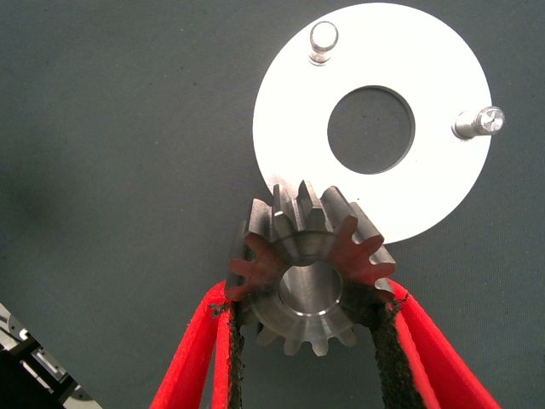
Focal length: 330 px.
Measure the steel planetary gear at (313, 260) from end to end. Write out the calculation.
Real span ≈ 4.6 cm
Endpoints: (297, 352), (327, 189)
Span in pixels = √((327 − 297)² + (352 − 189)²) = 166 px
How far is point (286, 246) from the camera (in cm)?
7.6
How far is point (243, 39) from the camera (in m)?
0.192
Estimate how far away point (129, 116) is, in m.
0.203
